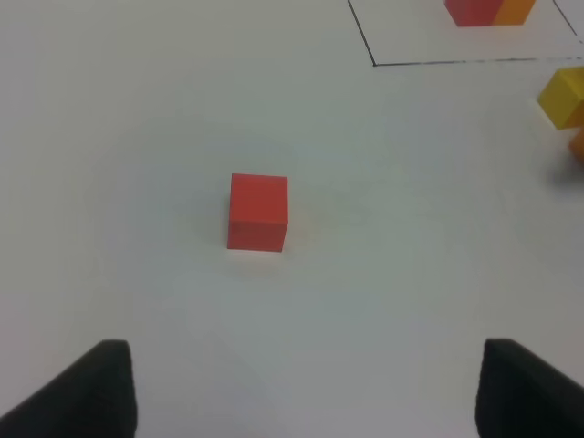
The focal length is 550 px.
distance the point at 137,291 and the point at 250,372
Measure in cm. 9.4
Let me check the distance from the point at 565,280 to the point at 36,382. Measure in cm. 37.4
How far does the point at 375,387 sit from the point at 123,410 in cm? 26.4
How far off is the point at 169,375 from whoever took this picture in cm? 34.4
